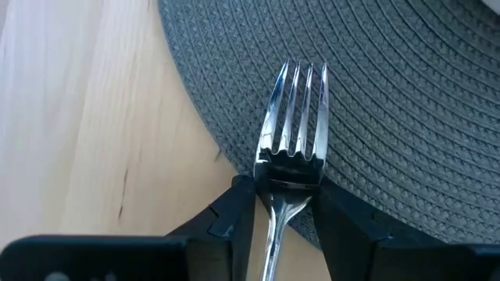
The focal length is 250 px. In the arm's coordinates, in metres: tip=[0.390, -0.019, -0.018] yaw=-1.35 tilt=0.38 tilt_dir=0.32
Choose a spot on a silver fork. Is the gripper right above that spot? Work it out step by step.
Silver fork: at (287, 173)
Spot straight below the gripper: (275, 187)
Error right in the image ≈ 0.004 m
Error up in the image ≈ 0.007 m
Image right, in the arm's axes = (cos(yaw), sin(yaw)) = (cos(-1.35), sin(-1.35)) = (0.219, -0.976)
Image up, in the arm's axes = (-sin(yaw), cos(yaw)) = (0.976, 0.219)
Move = error right × image right + error up × image up = 0.004 × (0.219, -0.976) + 0.007 × (0.976, 0.219) = (0.008, -0.002) m
Target = tip + move = (0.390, -0.019) + (0.008, -0.002) = (0.398, -0.021) m
Length of the move = √(0.008² + (-0.002)²) = 0.008 m
Lined up (within 0.02 m)? 0.008 < 0.02, so yes
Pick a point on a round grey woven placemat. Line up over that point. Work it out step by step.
Round grey woven placemat: at (406, 101)
Spot straight below the gripper: (275, 187)
Error right in the image ≈ 0.051 m
Error up in the image ≈ 0.035 m
Image right, in the arm's axes = (cos(yaw), sin(yaw)) = (cos(-1.35), sin(-1.35)) = (0.219, -0.976)
Image up, in the arm's axes = (-sin(yaw), cos(yaw)) = (0.976, 0.219)
Move = error right × image right + error up × image up = 0.051 × (0.219, -0.976) + 0.035 × (0.976, 0.219) = (0.045, -0.042) m
Target = tip + move = (0.390, -0.019) + (0.045, -0.042) = (0.435, -0.061) m
Length of the move = √(0.045² + (-0.042)²) = 0.062 m
Lined up already (within 0.02 m)? 0.062 ≥ 0.02, so no
